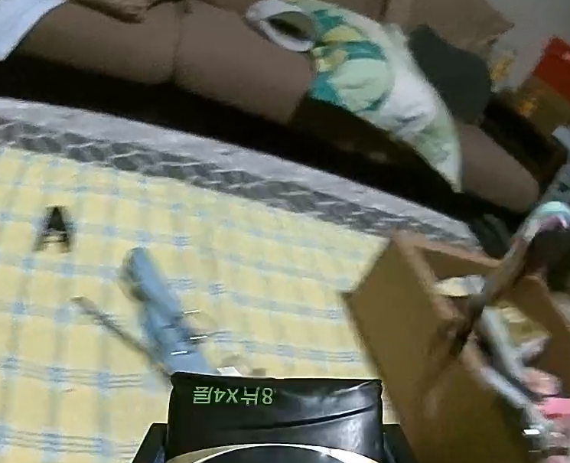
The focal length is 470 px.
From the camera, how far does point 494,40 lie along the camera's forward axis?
1667 millimetres

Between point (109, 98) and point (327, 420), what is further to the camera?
point (109, 98)

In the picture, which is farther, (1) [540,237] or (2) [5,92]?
(2) [5,92]

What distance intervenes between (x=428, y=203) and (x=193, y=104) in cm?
69.2

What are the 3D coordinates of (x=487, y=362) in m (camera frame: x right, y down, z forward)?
(0.171, 0.104, 0.360)

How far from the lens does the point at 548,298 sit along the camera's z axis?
465mm

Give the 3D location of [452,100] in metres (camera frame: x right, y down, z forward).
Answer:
(0.581, -0.476, 1.552)

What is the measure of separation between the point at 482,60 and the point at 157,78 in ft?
4.044

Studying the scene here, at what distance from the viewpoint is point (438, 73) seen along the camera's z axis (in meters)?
1.493

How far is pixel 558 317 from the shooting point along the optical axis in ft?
1.469

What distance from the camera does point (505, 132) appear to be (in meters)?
1.661

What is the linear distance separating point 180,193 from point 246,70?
632 millimetres

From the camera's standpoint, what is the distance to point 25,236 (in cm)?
32.0

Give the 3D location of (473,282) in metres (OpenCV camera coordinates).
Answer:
(0.175, 0.043, 0.412)

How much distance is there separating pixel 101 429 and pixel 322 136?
0.946 metres

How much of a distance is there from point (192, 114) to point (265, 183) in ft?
1.748

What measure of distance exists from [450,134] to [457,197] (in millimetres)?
256

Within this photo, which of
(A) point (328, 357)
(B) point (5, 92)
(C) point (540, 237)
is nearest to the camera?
(C) point (540, 237)

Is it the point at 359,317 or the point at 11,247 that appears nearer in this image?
the point at 11,247

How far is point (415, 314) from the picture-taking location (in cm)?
34.7

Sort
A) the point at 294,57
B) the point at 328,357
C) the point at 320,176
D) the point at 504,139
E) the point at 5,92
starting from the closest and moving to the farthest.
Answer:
the point at 328,357, the point at 320,176, the point at 5,92, the point at 294,57, the point at 504,139

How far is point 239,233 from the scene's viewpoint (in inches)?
17.46

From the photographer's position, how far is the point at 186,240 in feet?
1.303
